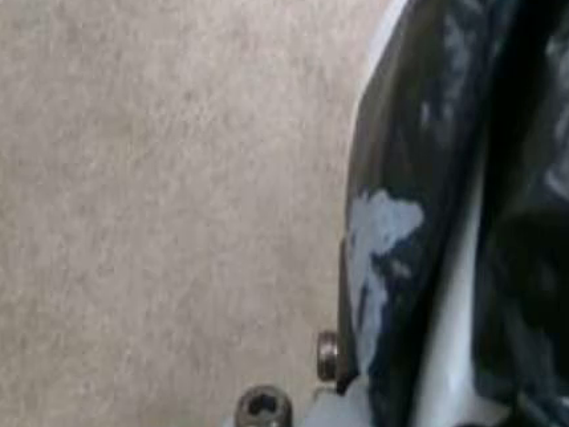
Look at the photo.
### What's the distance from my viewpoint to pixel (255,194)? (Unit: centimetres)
Approximately 48.4 cm

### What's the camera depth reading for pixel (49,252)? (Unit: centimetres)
Approximately 40.2 cm

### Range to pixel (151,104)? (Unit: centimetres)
Approximately 46.9 cm

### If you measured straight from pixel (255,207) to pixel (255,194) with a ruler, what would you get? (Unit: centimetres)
Approximately 0.8 cm

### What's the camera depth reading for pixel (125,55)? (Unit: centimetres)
Approximately 47.2 cm

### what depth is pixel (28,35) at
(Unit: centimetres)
Approximately 44.2 cm

